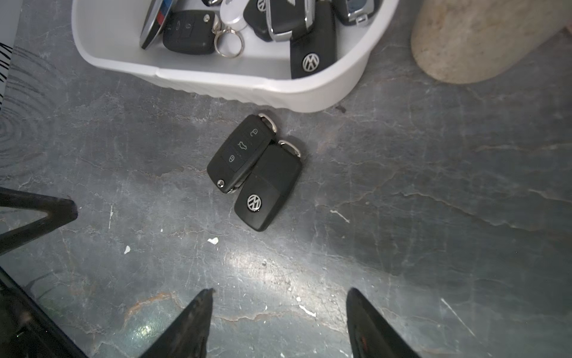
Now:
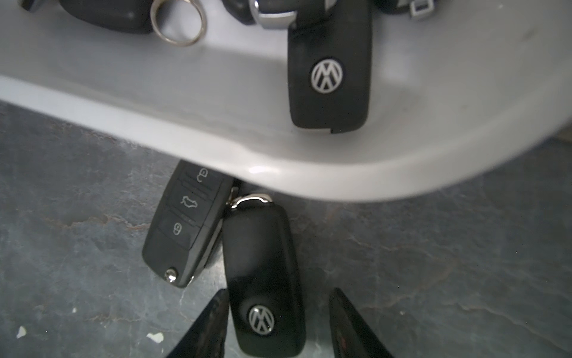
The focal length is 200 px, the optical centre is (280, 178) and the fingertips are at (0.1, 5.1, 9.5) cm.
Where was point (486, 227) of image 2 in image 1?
[415, 143]
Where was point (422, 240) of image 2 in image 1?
[377, 155]
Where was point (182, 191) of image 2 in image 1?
[240, 138]
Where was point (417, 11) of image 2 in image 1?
[359, 23]
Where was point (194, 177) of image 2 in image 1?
[249, 132]
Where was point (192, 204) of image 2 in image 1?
[244, 147]
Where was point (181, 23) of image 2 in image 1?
[228, 46]
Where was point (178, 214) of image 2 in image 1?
[234, 150]
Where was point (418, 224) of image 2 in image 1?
[374, 146]
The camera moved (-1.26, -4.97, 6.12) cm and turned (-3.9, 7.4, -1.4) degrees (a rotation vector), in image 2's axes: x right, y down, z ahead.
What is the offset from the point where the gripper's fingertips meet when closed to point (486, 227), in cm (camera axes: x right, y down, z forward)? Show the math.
Match in image 1: (415, 143)
Lens distortion: small
With the camera's turn undone = (415, 143) rotated by (3.9, -7.4, 1.4) degrees = (383, 135)
Disparity in x = 383 - 486 = -103 px
Pixels from centre = 383 - 280 = 103 px
Depth = (focal length × move right - pixels from centre × move ahead) / disparity = (200 × (-1.26) - 103 × 6.12) / (-103) = (-252 - 630.36) / (-103) = -882.36 / (-103) = 8.6 cm
Right of the camera = (x - centre x) × depth / focal length = (486 - 280) × 8.6 / 200 = 8.9 cm
Down from the camera = (y - centre y) × depth / focal length = (227 - 178) × 8.6 / 200 = 2.1 cm
From the fingertips = (right, down, depth) - fingertips = (8.9, 2.1, 8.6) - (0.1, 5.1, 9.5) = (8.8, -3.0, -0.9) cm
Is that point where the fingertips would close? no
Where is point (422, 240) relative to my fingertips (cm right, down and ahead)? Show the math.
Match in image 1: (377, 155)
Lens distortion: small
With the camera's turn undone = (377, 155) rotated by (3.9, -7.4, 1.4) degrees = (348, 145)
Disparity in y = 145 - 240 = -95 px
Pixels from centre = 145 - 178 = -33 px
Depth = (focal length × move down - pixels from centre × move ahead) / disparity = (200 × (-4.97) - (-33) × 6.12) / (-95) = (-994 - (-201.96)) / (-95) = -792.04 / (-95) = 8.3 cm
Right of the camera ≈ 6.0 cm
Down from the camera ≈ 2.4 cm
From the fingertips = (right, down, depth) - fingertips = (6.0, 2.4, 8.3) - (0.1, 5.1, 9.5) = (5.9, -2.7, -1.2) cm
Is that point where the fingertips would close? no
